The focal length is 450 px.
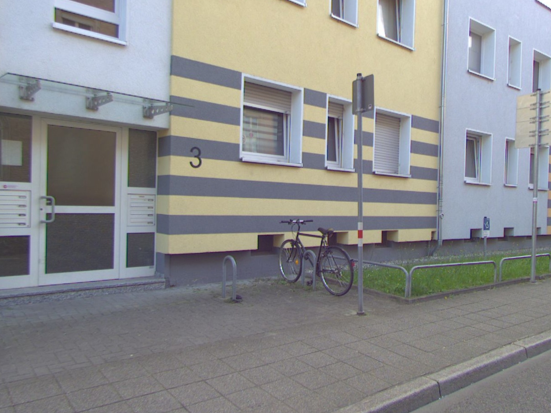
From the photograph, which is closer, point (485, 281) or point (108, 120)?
point (108, 120)

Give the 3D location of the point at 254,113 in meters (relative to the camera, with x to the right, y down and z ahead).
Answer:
(-0.37, -1.60, 8.12)

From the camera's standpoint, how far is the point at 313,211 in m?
8.33

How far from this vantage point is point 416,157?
1013cm

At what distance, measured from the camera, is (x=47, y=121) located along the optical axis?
6.13m

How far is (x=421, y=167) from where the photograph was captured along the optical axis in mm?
10262

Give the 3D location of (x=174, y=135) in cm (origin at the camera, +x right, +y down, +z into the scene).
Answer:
(-144, -99, 667)

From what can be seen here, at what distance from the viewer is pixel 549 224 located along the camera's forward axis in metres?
13.8

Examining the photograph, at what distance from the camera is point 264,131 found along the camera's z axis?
8.24 m

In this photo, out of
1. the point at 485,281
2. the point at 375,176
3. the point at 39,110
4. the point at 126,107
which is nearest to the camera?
the point at 39,110

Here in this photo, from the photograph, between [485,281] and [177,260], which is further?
[485,281]

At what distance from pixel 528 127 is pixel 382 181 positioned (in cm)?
297

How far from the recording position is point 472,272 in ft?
26.3

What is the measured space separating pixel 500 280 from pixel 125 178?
20.8ft

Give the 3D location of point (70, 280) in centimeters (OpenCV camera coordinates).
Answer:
(-274, 95, 634)

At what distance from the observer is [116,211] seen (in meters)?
6.58

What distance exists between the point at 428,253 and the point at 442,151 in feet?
9.74

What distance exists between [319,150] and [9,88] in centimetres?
483

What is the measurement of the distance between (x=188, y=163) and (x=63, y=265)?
213 centimetres

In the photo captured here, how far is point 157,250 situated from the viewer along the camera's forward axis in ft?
23.0

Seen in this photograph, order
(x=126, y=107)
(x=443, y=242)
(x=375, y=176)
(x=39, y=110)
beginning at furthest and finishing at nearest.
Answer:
1. (x=443, y=242)
2. (x=375, y=176)
3. (x=126, y=107)
4. (x=39, y=110)

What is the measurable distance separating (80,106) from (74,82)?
0.94 ft
